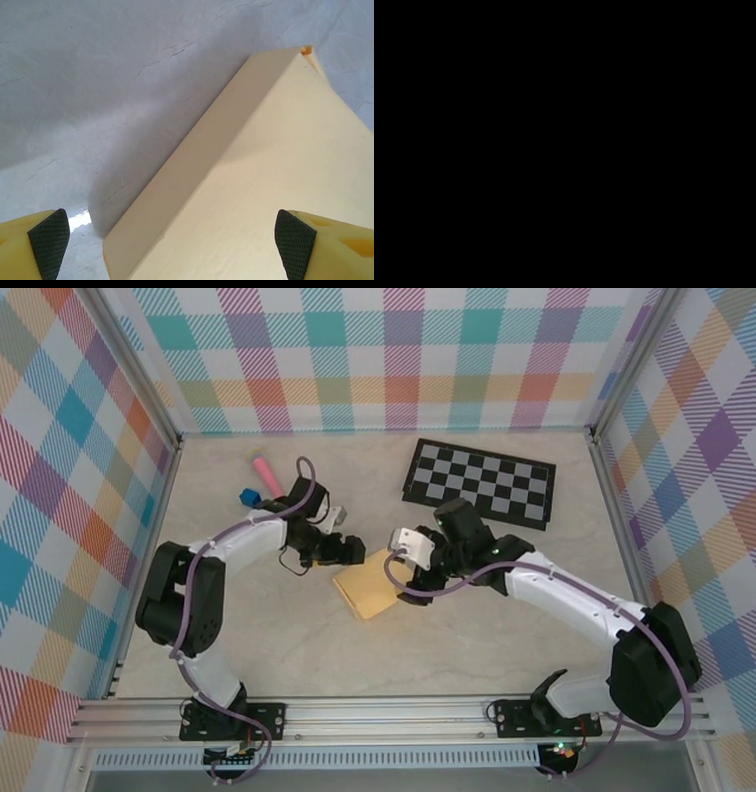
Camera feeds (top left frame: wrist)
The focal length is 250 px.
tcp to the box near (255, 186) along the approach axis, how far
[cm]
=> 2.6 centimetres
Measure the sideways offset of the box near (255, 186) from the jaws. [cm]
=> right by 4.0 centimetres
